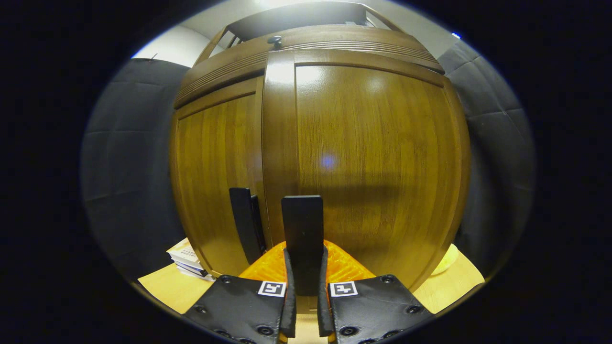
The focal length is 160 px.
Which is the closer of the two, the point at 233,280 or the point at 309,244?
the point at 233,280

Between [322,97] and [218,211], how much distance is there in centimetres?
24.3

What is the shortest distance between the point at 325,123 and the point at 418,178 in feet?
0.422

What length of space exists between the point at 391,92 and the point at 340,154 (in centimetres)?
11.0

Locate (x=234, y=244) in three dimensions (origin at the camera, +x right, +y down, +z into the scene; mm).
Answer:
(-121, 116, 245)

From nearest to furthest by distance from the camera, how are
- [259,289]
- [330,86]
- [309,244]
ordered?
1. [259,289]
2. [309,244]
3. [330,86]

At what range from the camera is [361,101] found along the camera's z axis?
14.2 cm

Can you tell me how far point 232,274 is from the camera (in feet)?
0.930

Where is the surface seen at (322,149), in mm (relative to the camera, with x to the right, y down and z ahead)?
(22, -44, 161)

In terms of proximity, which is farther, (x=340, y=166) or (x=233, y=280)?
(x=340, y=166)

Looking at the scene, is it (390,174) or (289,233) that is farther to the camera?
(390,174)

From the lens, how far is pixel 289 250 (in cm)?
11.3

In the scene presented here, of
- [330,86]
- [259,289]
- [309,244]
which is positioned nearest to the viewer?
[259,289]

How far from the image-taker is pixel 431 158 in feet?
0.448

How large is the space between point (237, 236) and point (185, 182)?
15.5 centimetres

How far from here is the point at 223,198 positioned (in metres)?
0.223

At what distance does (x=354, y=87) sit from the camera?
5.47 inches

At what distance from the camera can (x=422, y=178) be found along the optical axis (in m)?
0.145

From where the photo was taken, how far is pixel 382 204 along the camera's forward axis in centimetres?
16.2

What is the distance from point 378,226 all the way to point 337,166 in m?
0.096

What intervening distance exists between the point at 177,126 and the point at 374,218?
1.273 ft

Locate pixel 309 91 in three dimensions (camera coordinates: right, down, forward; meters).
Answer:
(0.008, -0.123, 0.149)

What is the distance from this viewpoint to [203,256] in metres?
0.296
